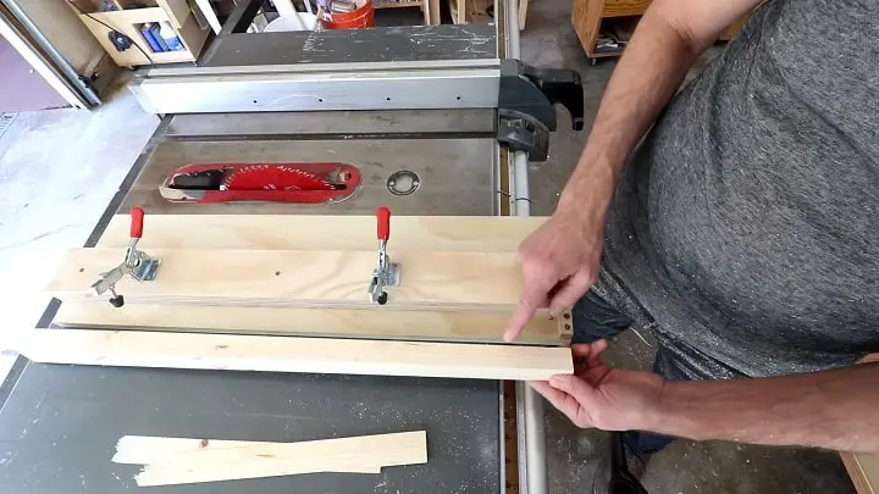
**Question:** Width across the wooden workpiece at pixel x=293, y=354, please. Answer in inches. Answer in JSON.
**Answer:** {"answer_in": 1.6}

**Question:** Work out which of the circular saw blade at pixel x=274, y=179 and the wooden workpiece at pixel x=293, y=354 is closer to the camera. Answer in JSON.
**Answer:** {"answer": "wooden workpiece"}

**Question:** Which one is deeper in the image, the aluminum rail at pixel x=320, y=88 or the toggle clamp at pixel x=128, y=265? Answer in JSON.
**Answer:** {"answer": "aluminum rail"}

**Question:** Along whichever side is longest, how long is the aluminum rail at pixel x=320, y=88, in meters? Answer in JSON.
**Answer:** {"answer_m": 0.722}

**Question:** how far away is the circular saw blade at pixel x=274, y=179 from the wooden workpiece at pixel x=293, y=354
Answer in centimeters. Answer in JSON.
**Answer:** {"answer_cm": 38.5}

